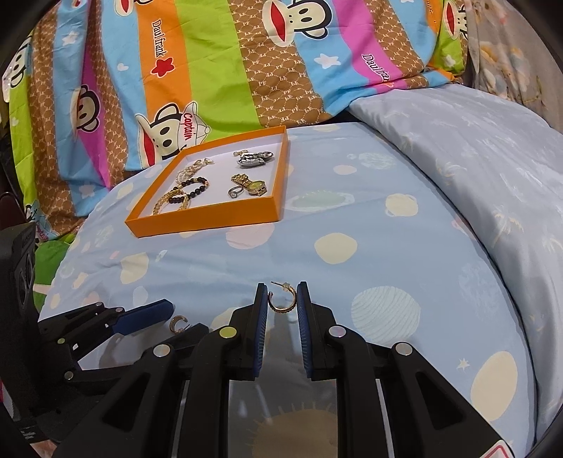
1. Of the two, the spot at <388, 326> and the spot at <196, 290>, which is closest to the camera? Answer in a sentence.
Between the spot at <196, 290> and the spot at <388, 326>, the nearer to the camera turns out to be the spot at <388, 326>.
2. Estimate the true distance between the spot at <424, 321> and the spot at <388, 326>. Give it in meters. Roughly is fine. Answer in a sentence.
The spot at <424, 321> and the spot at <388, 326> sit about 0.03m from each other.
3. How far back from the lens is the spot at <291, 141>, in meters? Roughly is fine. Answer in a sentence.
The spot at <291, 141> is at a depth of 0.35m.
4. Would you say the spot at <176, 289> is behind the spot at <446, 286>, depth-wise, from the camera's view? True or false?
True
